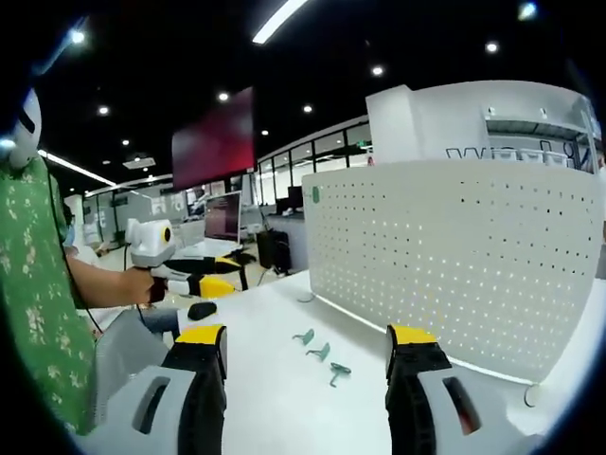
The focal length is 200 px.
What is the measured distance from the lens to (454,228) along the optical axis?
9.91 inches

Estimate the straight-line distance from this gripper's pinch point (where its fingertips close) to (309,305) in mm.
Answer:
465

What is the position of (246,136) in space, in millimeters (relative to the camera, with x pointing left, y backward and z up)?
(217, -642, 359)

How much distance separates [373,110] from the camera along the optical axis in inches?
95.44

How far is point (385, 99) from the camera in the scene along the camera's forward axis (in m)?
2.21

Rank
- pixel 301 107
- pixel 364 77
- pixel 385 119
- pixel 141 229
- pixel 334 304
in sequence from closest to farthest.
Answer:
pixel 141 229, pixel 334 304, pixel 385 119, pixel 364 77, pixel 301 107

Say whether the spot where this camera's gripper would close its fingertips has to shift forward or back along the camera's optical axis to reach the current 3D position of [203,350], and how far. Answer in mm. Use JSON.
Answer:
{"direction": "back", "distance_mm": 52}

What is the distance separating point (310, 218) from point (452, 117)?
2.69 meters

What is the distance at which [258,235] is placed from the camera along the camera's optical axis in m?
2.91

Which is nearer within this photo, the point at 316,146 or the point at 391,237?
the point at 391,237

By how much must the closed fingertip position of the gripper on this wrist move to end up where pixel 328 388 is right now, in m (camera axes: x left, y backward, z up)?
(-0.027, -0.147, -0.214)

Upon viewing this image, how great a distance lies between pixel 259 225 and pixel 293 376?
4.85m

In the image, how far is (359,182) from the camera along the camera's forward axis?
396 mm

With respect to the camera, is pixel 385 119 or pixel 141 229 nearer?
pixel 141 229

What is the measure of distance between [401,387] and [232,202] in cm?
90.3

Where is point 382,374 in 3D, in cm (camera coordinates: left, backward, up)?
(-14.0, -28.4, -25.9)

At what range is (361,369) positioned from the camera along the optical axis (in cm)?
30.8

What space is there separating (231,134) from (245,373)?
77.4 centimetres

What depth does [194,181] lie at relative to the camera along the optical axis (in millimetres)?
814

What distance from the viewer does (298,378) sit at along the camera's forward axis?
0.993 feet

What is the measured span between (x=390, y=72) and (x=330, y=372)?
350.1cm

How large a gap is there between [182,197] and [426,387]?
6.69 m

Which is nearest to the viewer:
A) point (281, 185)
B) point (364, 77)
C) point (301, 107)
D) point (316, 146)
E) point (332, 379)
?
point (332, 379)

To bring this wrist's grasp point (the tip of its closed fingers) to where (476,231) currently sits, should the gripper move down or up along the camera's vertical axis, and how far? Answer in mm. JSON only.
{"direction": "up", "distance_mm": 60}

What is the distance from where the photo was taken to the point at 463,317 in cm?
24.6

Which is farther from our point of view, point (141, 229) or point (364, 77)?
point (364, 77)

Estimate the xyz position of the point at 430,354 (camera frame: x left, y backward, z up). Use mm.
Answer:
(-54, -63, -53)
